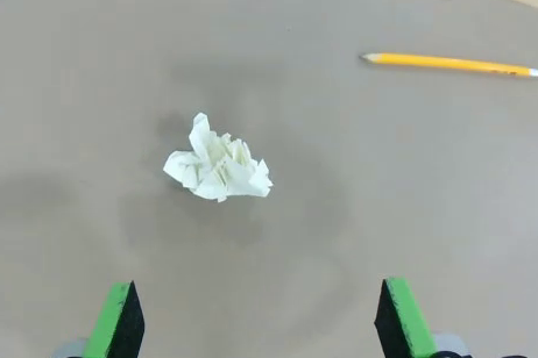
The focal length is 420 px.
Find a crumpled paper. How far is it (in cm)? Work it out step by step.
Location: (217, 165)
Endpoints: (201, 198), (241, 141)
Apparent span = √((241 - 201)² + (198 - 141)²) = 70 px
Real span ≈ 4.5 cm
Depth = focal length · real span / apparent span = 420 · 4.5 / 70 = 27.0 cm
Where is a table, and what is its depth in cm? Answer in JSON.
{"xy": [45, 115], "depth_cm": 27.0}
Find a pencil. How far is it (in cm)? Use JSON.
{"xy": [451, 64], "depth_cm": 30.8}
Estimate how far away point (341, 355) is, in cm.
31.7
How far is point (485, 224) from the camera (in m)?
0.329
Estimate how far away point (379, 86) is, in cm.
30.5
